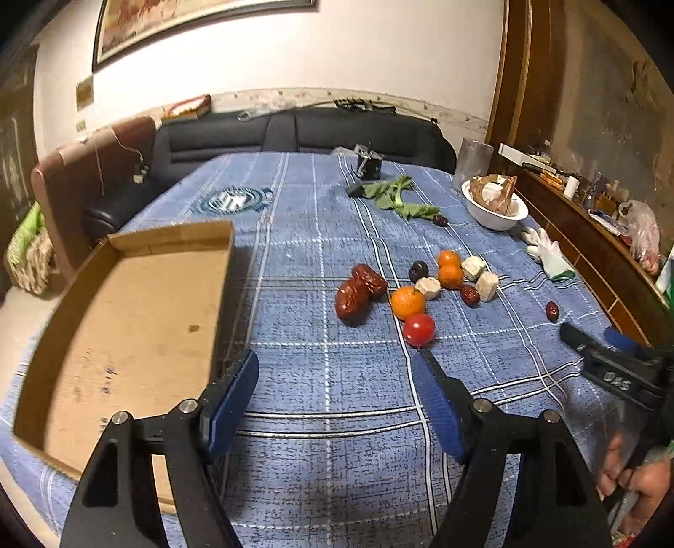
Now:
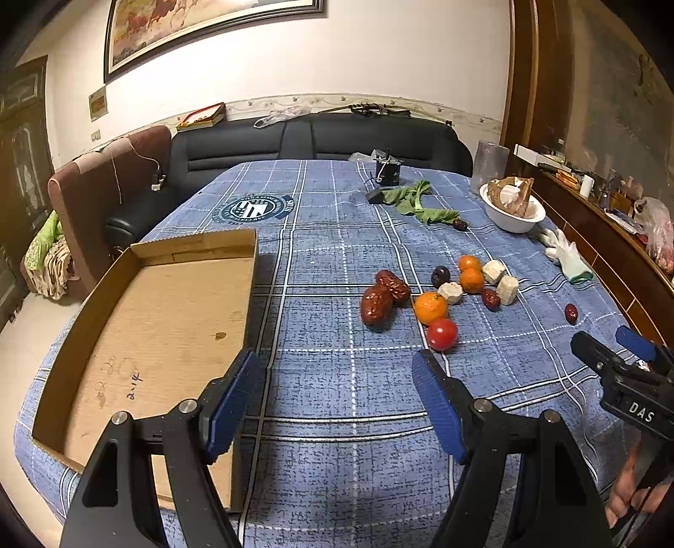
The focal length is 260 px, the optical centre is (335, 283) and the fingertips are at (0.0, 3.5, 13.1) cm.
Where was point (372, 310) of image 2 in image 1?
[347, 303]
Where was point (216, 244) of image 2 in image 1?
[193, 236]
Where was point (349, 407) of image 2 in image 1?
[322, 403]
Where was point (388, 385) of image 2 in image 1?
[362, 381]
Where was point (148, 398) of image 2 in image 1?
[123, 392]
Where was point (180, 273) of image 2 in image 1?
[157, 265]
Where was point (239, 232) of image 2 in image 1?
[216, 224]
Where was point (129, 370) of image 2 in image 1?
[105, 364]
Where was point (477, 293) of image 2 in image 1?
[456, 288]
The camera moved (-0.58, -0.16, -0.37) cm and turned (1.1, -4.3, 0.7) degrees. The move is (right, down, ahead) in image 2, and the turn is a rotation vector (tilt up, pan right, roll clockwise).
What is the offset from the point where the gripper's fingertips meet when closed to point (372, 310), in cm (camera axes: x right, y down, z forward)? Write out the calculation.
Match in image 1: (347, 303)
Lens distortion: small
Corrected for the turn = (347, 303) rotated by (-1.1, 4.3, -0.7) degrees = (367, 308)
Parallax in x = 367 - 372 = -5 px, too small to triangulate
Depth by eye ≈ 23.4 cm
Right of the camera = (x - centre x) * depth / focal length = (372 - 335) * 23.4 / 260 = 3.3 cm
Down from the camera = (y - centre y) * depth / focal length = (310 - 283) * 23.4 / 260 = 2.4 cm
Offset = (right, down, depth) - fingertips = (3.3, 2.4, 23.4) - (0.0, 3.5, 13.1) = (3.3, -1.1, 10.3) cm
Between the fingers? no
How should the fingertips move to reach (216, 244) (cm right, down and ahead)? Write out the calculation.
Match in image 1: (193, 236)
Lens distortion: too large to triangulate
Depth by eye ≈ 31.1 cm
Right of the camera ≈ -15.5 cm
Down from the camera ≈ -5.1 cm
Offset = (right, down, depth) - fingertips = (-15.5, -5.1, 31.1) - (0.0, 3.5, 13.1) = (-15.5, -8.6, 18.0) cm
Between the fingers? no
